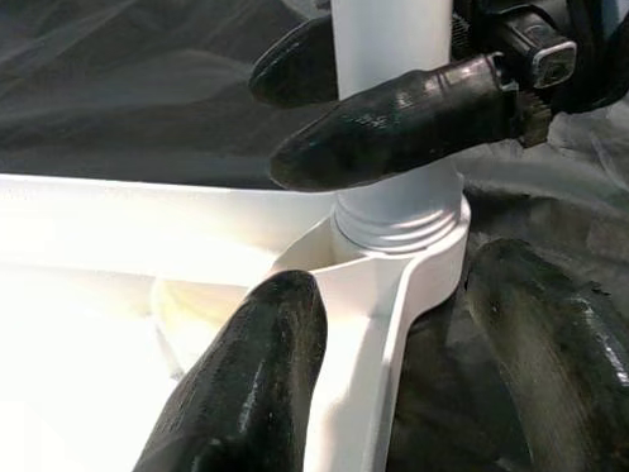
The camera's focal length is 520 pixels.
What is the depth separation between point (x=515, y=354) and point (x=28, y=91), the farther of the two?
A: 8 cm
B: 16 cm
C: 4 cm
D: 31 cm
D: 31 cm
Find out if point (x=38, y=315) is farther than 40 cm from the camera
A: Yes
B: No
B: No
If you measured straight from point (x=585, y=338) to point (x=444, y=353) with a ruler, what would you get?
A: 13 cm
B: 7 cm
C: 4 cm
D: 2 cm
A: 13 cm
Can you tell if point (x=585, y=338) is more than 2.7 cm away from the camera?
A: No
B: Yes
B: Yes
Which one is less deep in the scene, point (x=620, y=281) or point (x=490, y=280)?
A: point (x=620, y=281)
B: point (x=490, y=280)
B: point (x=490, y=280)
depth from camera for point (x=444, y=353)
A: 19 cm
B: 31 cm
A: 19 cm
